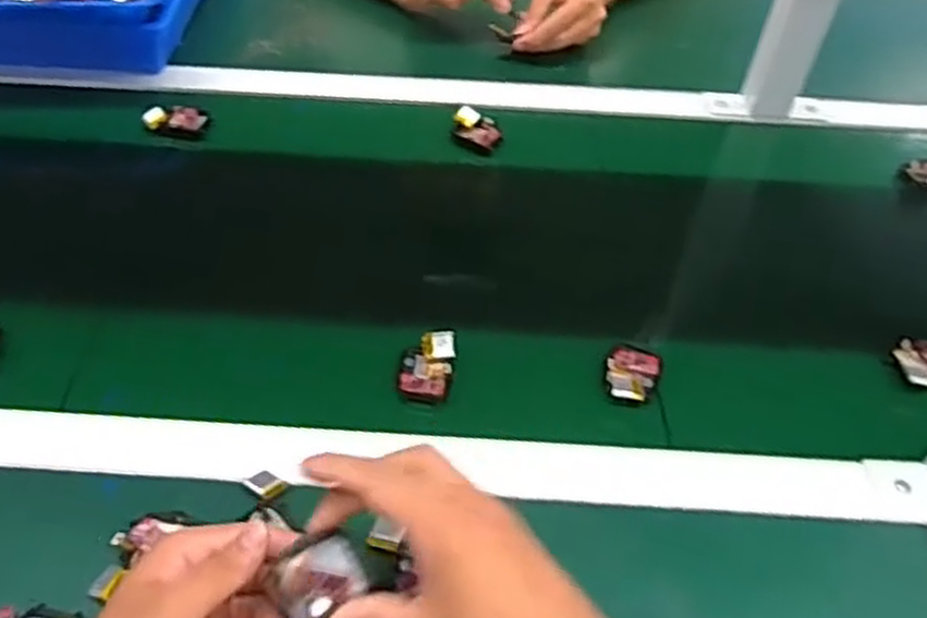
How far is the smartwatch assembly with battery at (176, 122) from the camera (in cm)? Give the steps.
Endpoints: (140, 120), (211, 125)
Actual size ≈ 7.0 cm
Size in pixels = √((211 − 140)² + (125 − 120)²) = 71 px
Focal length ≈ 820 px
Distance = focal length × actual size ÷ size in pixels = 820 × 7.0 ÷ 71 = 80.8 cm
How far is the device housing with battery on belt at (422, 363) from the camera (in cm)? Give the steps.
Endpoints: (429, 331), (428, 406)
Actual size ≈ 5.4 cm
Size in pixels = √((429 − 428)² + (406 − 331)²) = 75 px
Distance = focal length × actual size ÷ size in pixels = 820 × 5.4 ÷ 75 = 59.0 cm
